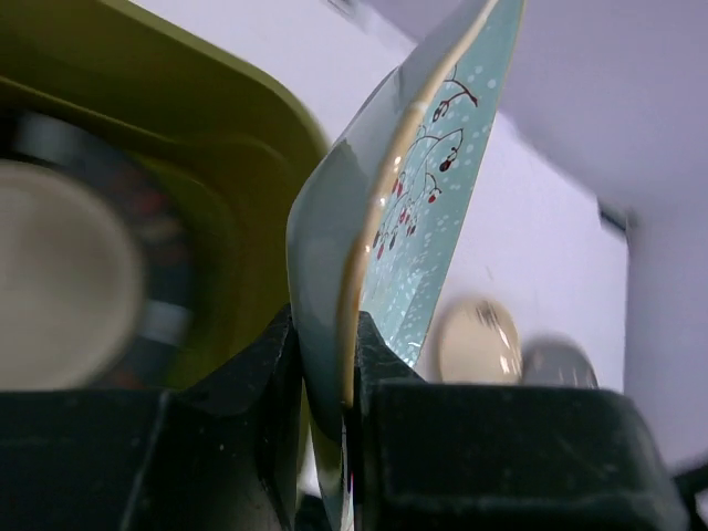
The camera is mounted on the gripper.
Question: Along the viewing direction, how far away is the spot at pixel column 259, row 408, in inches? Just the number.
Answer: 2.6

Question: How far away from the viewer does the tray seen at column 420, row 199 sit, in inches? Just the number.
Answer: 6.8

Question: does the camera sit more than 4 inches from the spot at pixel column 21, row 83
Answer: yes

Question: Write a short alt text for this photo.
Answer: A robot gripper holds a patterned dish by its edge above a white surface, beside a bin with another dish in it.

Question: The spot at pixel column 625, row 193 closer than the spot at pixel column 184, row 31?
Answer: no

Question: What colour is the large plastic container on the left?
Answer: The container is olive green.

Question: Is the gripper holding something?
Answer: Yes, it is.

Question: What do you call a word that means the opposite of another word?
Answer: An antonym

